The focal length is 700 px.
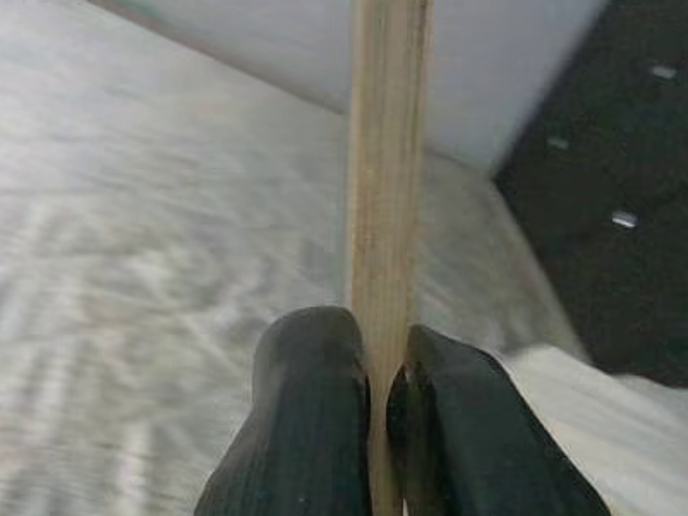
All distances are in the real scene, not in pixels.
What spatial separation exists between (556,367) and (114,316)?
410mm

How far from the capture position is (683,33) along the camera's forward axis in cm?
102.1

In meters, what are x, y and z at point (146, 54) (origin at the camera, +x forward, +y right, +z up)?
(1.091, -0.305, 0.313)

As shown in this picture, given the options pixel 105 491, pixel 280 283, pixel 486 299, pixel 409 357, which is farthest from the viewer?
pixel 486 299

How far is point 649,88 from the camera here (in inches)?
41.16

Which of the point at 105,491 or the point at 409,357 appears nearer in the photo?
the point at 409,357

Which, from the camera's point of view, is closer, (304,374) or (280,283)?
(304,374)

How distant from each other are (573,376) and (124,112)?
0.636 meters

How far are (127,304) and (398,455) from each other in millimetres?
566

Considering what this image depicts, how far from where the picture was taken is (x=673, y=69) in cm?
101.6

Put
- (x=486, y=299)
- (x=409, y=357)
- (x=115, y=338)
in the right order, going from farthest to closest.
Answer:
(x=486, y=299), (x=115, y=338), (x=409, y=357)

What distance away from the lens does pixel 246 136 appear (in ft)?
3.346

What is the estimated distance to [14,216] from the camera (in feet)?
2.106

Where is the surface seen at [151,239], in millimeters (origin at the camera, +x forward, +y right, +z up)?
(718, -198, 19)

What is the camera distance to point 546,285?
1.089 metres

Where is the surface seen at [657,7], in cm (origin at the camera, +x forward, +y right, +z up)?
(109.4, 47.6, 37.9)

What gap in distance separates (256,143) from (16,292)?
0.515 meters

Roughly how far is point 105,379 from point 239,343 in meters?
0.144

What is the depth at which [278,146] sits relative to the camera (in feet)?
3.440

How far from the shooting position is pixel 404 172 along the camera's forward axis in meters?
0.096

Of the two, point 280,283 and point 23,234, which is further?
point 280,283

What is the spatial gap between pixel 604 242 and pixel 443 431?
1.009 m

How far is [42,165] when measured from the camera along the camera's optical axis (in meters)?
0.728
